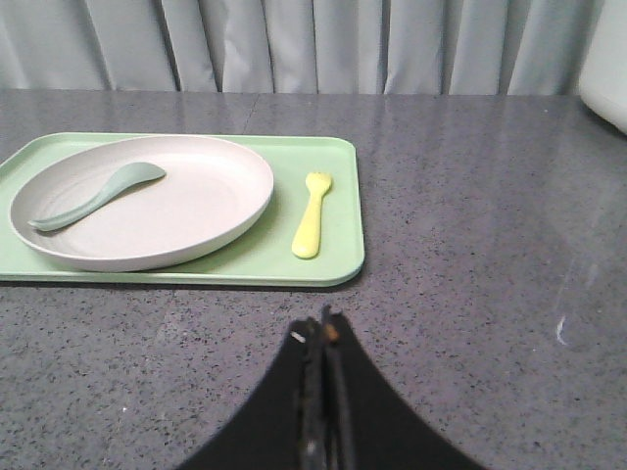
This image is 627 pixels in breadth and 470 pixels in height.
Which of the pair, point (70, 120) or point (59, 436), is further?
point (70, 120)

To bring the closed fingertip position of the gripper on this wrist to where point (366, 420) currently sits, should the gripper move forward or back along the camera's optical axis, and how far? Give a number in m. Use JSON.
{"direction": "back", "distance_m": 0.044}

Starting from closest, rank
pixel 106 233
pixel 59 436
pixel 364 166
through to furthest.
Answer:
1. pixel 59 436
2. pixel 106 233
3. pixel 364 166

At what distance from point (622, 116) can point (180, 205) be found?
50.9 cm

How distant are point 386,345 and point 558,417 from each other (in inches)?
4.10

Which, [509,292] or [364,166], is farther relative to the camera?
[364,166]

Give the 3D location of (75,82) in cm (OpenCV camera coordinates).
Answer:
(-37.4, -22.5, 77.6)

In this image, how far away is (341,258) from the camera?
393 mm

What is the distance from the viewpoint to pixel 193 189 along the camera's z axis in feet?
1.591

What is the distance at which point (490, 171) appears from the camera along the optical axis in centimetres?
52.6

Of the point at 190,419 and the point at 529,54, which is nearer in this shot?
the point at 190,419

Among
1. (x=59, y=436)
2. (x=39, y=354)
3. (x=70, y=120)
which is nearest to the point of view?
(x=59, y=436)

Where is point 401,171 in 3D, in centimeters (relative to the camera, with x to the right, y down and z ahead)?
(9.9, -5.7, 52.7)

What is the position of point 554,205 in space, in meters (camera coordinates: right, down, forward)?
(0.234, -0.018, 0.467)

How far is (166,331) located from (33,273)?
0.119 m

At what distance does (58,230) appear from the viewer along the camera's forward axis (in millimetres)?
422

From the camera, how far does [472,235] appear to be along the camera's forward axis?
424 millimetres

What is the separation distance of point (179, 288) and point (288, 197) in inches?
6.09

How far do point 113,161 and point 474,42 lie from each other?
524mm

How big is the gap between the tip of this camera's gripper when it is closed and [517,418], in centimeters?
20.9

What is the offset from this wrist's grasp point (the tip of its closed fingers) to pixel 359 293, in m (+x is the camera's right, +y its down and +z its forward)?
(0.033, 0.020, 0.244)

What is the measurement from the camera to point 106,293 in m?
0.362

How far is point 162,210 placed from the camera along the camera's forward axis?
453 mm

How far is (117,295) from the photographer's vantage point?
360mm

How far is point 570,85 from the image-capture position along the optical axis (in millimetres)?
732

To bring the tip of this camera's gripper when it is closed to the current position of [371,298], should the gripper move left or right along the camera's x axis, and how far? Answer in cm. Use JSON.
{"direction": "right", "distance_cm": 4.2}

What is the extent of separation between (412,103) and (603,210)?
0.325 meters
